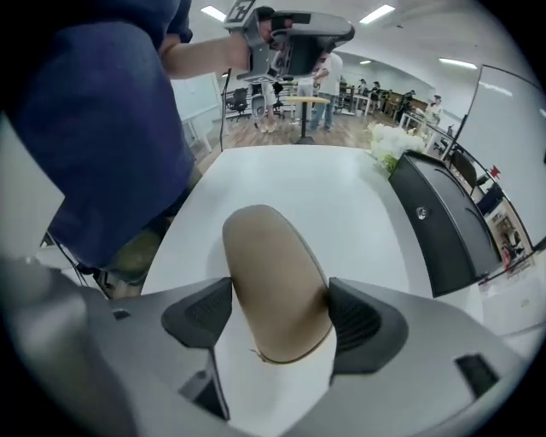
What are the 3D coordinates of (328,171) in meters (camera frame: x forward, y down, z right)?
(0.254, -0.092, 0.110)

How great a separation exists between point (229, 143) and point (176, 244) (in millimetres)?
2934

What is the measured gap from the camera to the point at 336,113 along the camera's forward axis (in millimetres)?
3734

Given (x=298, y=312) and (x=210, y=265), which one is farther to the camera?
(x=210, y=265)

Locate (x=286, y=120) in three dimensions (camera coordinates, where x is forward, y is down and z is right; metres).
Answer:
(3.186, -2.697, 0.295)

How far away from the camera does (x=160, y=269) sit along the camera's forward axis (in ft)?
0.492

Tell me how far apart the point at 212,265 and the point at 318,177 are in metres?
0.236

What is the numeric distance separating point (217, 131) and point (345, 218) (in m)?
4.205

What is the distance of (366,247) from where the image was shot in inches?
5.95

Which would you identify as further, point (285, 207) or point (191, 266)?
point (285, 207)

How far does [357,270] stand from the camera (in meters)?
0.135

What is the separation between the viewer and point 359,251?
149 mm

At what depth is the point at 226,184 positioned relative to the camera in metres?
0.255

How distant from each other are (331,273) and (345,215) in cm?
9.3

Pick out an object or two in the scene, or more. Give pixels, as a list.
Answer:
- case (274,281)

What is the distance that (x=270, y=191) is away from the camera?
230 mm

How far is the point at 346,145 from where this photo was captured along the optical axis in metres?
2.136

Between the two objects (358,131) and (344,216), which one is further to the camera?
(358,131)
